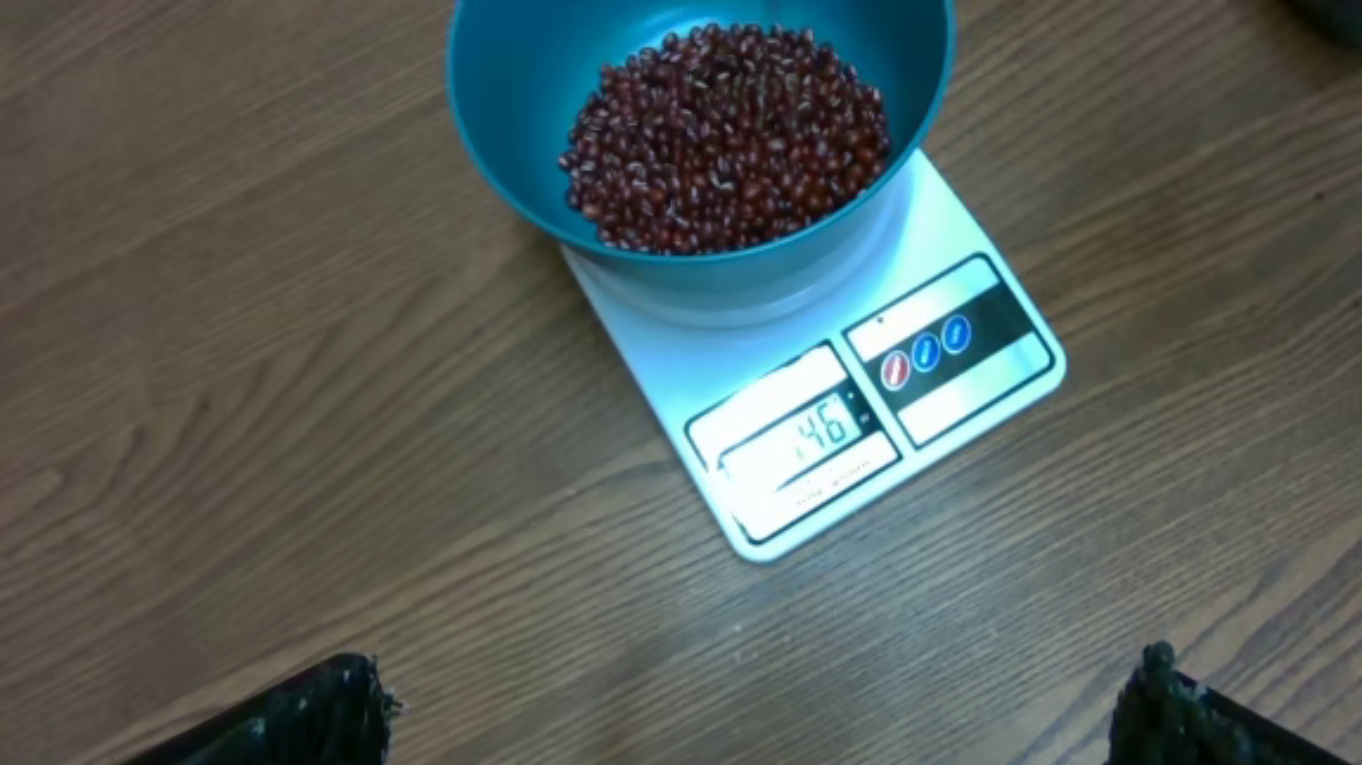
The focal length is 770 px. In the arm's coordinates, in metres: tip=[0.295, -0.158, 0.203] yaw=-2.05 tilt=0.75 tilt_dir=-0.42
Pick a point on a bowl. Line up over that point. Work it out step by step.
Bowl: at (529, 50)
Spot straight below the gripper: (789, 673)
Error right in the picture ≈ -0.096 m
Error up in the picture ≈ 0.225 m
Picture right, in the arm's axes = (cos(yaw), sin(yaw)) = (cos(-2.05), sin(-2.05)) = (-0.461, -0.887)
Picture up, in the arm's axes = (-sin(yaw), cos(yaw)) = (0.887, -0.461)
Move = error right × picture right + error up × picture up = -0.096 × (-0.461, -0.887) + 0.225 × (0.887, -0.461) = (0.244, -0.019) m
New position = tip + move = (0.295, -0.158) + (0.244, -0.019) = (0.539, -0.177) m
Distance to move = √(0.244² + (-0.019)²) = 0.245 m
Lined up before moving (within 0.02 m)? 0.245 ≥ 0.02, so no
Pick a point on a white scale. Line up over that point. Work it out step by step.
White scale: at (813, 399)
Spot straight below the gripper: (789, 673)
Error right in the picture ≈ 0.010 m
Error up in the picture ≈ 0.104 m
Picture right, in the arm's axes = (cos(yaw), sin(yaw)) = (cos(-2.05), sin(-2.05)) = (-0.461, -0.887)
Picture up, in the arm's axes = (-sin(yaw), cos(yaw)) = (0.887, -0.461)
Move = error right × picture right + error up × picture up = 0.010 × (-0.461, -0.887) + 0.104 × (0.887, -0.461) = (0.088, -0.057) m
New position = tip + move = (0.295, -0.158) + (0.088, -0.057) = (0.383, -0.215) m
Distance to move = √(0.088² + (-0.057)²) = 0.105 m
Lined up before moving (within 0.02 m)? 0.105 ≥ 0.02, so no
